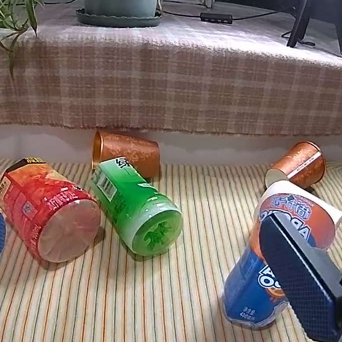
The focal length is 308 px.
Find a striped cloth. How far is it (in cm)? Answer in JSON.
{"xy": [77, 310], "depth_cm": 24.6}
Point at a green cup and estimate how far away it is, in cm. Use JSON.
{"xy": [136, 210], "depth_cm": 29.9}
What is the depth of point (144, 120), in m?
0.41
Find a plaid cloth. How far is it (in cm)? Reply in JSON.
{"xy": [148, 79], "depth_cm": 39.4}
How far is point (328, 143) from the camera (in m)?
0.44
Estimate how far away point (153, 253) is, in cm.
30.8
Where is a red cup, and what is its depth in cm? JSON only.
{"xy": [48, 215], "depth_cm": 26.3}
